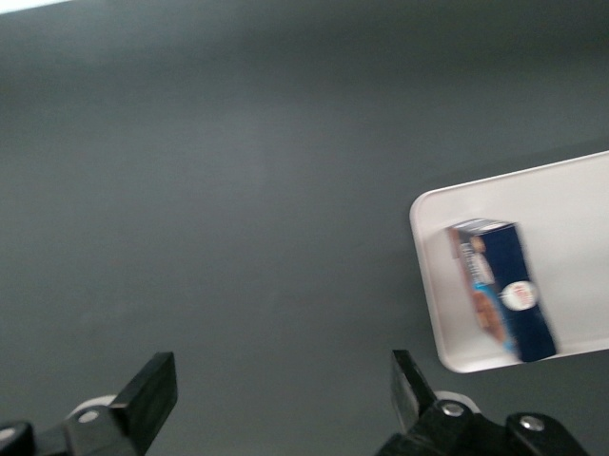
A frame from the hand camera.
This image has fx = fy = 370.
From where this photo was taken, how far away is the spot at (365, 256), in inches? 18.2 inches
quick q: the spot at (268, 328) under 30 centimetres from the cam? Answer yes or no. No
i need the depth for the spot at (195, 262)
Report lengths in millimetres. 478 millimetres
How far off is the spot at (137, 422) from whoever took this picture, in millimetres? 116 millimetres
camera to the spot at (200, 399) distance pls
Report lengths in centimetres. 49.8 centimetres
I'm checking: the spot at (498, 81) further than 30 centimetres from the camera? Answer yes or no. Yes
